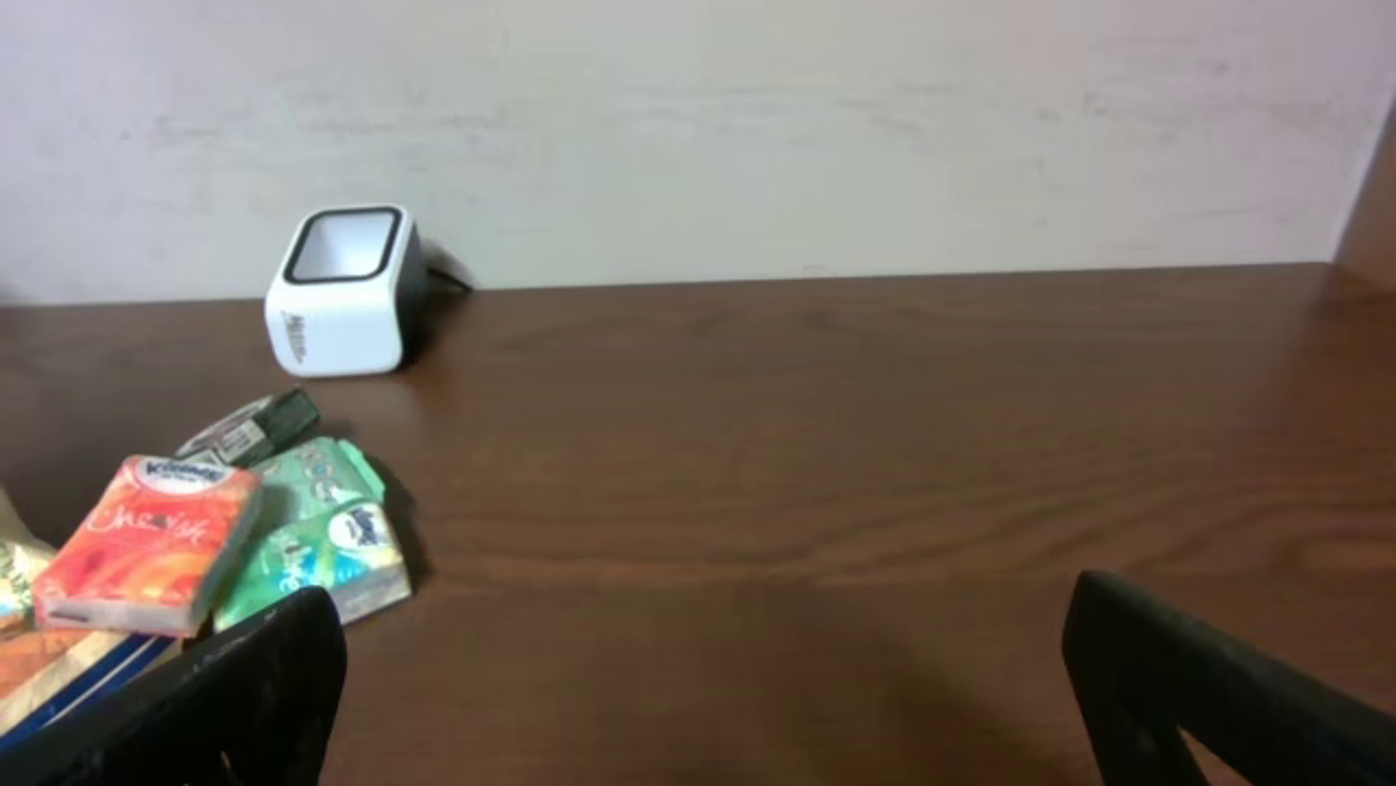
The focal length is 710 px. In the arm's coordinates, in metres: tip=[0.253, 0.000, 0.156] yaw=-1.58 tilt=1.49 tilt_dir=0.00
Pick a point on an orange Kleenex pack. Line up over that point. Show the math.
Orange Kleenex pack: pixel (142, 564)
Going straight down, the gripper lands: below the image
Gap right in the image ≈ -0.213 m
Gap up in the image ≈ 0.130 m
Image right, in the arm's axes = (cos(yaw), sin(yaw)) = (cos(-1.58), sin(-1.58)) = (-0.009, -1.000)
Image up, in the arm's axes = (-sin(yaw), cos(yaw)) = (1.000, -0.009)
Move = gap right × image right + gap up × image up = -0.213 × (-0.009, -1.000) + 0.130 × (1.000, -0.009) = (0.132, 0.212) m
New position = tip + move = (0.253, 0.000) + (0.132, 0.212) = (0.385, 0.212) m
Distance to move = √(0.132² + 0.212²) = 0.250 m
Lined up already (within 0.02 m)? 0.250 ≥ 0.02, so no
